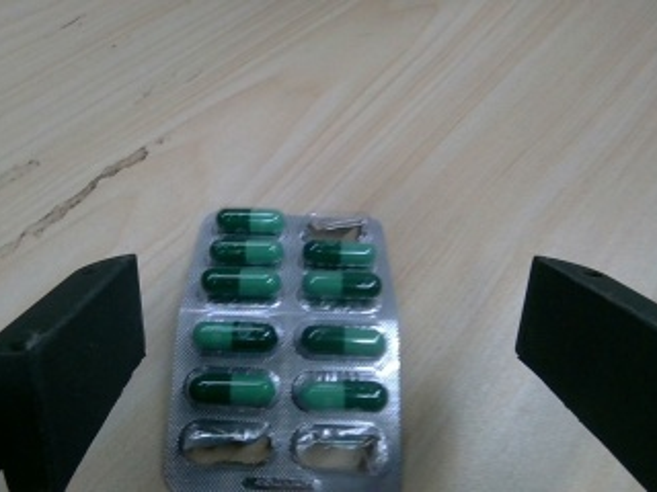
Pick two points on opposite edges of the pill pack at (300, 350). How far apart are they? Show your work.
True span ≈ 5.7 cm
Endpoints: (175, 350), (399, 350)
Span in pixels = 399 − 175 = 224 px
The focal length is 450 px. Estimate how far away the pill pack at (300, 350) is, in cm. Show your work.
Distance from the camera = focal length × true span ÷ span in pixels = 450 × 5.7 ÷ 224 = 11.5 cm
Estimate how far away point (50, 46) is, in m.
0.18
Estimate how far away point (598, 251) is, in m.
0.14
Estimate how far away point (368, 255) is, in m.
0.12
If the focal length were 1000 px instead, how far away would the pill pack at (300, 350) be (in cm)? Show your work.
Distance from the camera = focal length × true span ÷ span in pixels = 1000 × 5.7 ÷ 224 = 25.4 cm
